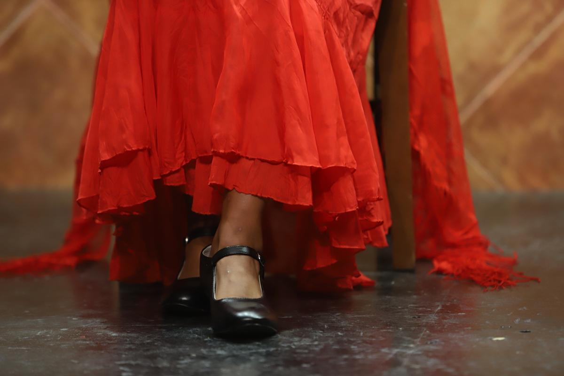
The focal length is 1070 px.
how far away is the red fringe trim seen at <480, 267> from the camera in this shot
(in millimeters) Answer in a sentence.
Along the camera's viewing axis, the red fringe trim seen at <480, 267> is 1716 millimeters out.
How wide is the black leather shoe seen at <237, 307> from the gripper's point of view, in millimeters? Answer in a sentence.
The real-world width of the black leather shoe seen at <237, 307> is close to 72 millimeters.
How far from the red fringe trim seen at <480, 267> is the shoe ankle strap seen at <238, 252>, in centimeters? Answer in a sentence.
As the crow flies, the shoe ankle strap seen at <238, 252> to the red fringe trim seen at <480, 267> is 49.2 centimeters.
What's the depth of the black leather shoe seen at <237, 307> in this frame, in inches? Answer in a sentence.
The estimated depth of the black leather shoe seen at <237, 307> from the camera is 52.8 inches.
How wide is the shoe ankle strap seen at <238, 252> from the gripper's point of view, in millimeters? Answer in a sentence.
Edge to edge, the shoe ankle strap seen at <238, 252> spans 12 millimeters.
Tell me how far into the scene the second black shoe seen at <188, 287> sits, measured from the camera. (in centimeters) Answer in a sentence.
The distance between the lens and the second black shoe seen at <188, 287> is 151.4 centimeters.
